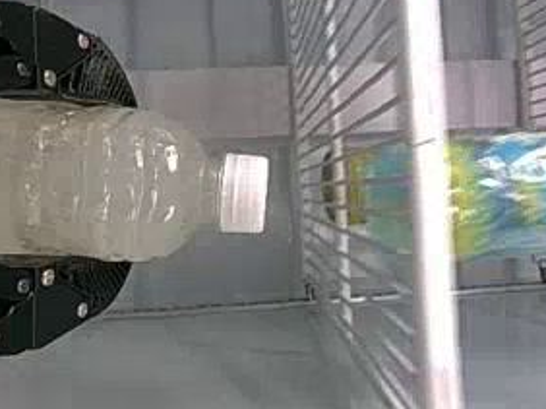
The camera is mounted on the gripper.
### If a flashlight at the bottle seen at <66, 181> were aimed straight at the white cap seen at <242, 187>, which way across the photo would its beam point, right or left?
right

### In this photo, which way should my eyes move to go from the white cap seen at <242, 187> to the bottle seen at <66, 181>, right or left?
left

